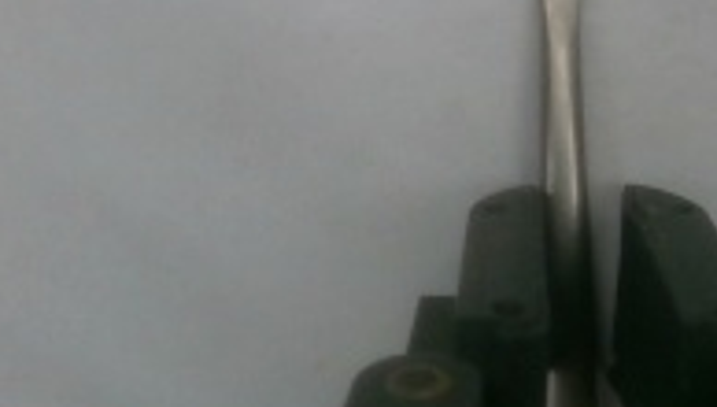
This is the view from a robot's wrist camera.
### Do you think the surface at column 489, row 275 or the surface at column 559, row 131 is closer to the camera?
surface at column 489, row 275

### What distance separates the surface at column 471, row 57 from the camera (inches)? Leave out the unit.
4.2

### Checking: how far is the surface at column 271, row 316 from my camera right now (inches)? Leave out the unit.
4.7

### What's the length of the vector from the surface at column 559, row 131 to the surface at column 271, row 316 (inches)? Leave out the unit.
1.9

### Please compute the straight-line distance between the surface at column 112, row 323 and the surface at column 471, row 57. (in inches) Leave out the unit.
2.5

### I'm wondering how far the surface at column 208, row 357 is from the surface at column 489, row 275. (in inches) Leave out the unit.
2.3

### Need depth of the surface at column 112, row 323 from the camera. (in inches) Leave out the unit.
4.9

